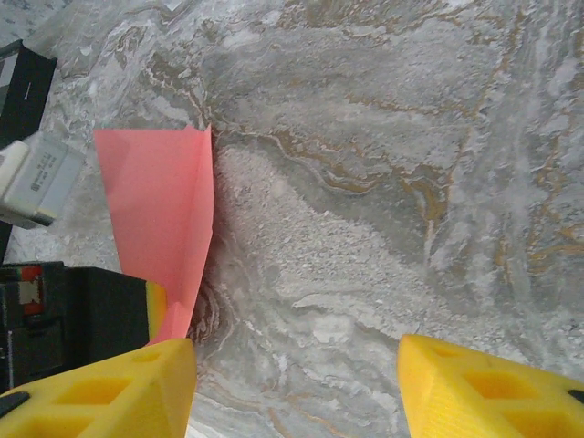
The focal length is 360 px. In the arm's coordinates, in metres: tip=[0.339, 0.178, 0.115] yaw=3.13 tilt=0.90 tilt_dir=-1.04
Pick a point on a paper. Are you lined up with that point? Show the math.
Paper: pixel (160, 210)
Spot straight below the gripper: (406, 339)
Error right in the picture ≈ -0.162 m
Error up in the picture ≈ 0.090 m
Picture right, in the arm's axes = (cos(yaw), sin(yaw)) = (cos(3.13), sin(3.13)) = (-1.000, 0.012)
Picture up, in the arm's axes = (-sin(yaw), cos(yaw)) = (-0.012, -1.000)
Move = error right × picture right + error up × picture up = -0.162 × (-1.000, 0.012) + 0.090 × (-0.012, -1.000) = (0.161, -0.092) m
Target = tip + move = (0.339, 0.178) + (0.161, -0.092) = (0.500, 0.086) m
Length of the move = √(0.161² + (-0.092)²) = 0.185 m
Lined up (within 0.02 m)? 0.185 ≥ 0.02, so no
